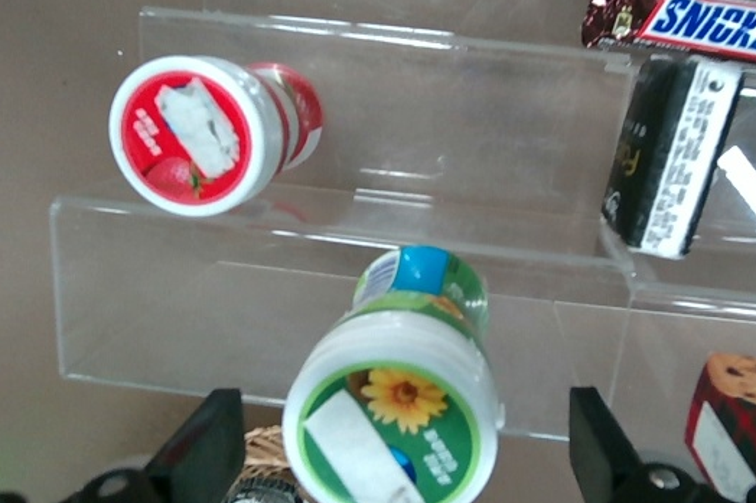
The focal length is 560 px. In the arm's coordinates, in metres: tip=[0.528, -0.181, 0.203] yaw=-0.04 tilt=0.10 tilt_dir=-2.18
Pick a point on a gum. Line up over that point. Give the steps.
Gum: pixel (397, 424)
Where the gripper would land: (408, 393)
Gap right in the image ≈ 0.000 m
Gap up in the image ≈ 0.002 m
Image right, in the arm's axes = (cos(yaw), sin(yaw)) = (cos(-0.04), sin(-0.04)) = (0.999, -0.040)
Image up, in the arm's axes = (-sin(yaw), cos(yaw)) = (0.040, 0.999)
Move = gap right · image right + gap up · image up = 0.000 · (0.999, -0.040) + 0.002 · (0.040, 0.999) = (0.000, 0.002) m
Target = tip + move = (0.528, -0.181) + (0.000, 0.002) = (0.528, -0.179) m
Length of the move = √(0.000² + 0.002²) = 0.002 m
Lined up before moving (within 0.02 m)? 0.002 < 0.02, so yes
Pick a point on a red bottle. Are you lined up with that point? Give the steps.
Red bottle: pixel (205, 134)
Where the gripper would land: (408, 393)
Gap right in the image ≈ -0.071 m
Gap up in the image ≈ 0.069 m
Image right, in the arm's axes = (cos(yaw), sin(yaw)) = (cos(-0.04), sin(-0.04)) = (0.999, -0.040)
Image up, in the arm's axes = (-sin(yaw), cos(yaw)) = (0.040, 0.999)
Move = gap right · image right + gap up · image up = -0.071 · (0.999, -0.040) + 0.069 · (0.040, 0.999) = (-0.068, 0.072) m
Target = tip + move = (0.528, -0.181) + (-0.068, 0.072) = (0.460, -0.109) m
Length of the move = √((-0.068)² + 0.072²) = 0.099 m
Lined up (within 0.02 m)? 0.099 ≥ 0.02, so no
